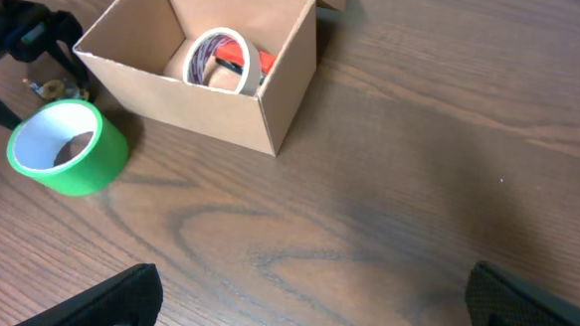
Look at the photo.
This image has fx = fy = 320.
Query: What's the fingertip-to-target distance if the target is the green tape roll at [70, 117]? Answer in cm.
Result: 37
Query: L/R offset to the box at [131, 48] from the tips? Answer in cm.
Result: 20 left
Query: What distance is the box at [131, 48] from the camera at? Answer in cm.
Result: 35
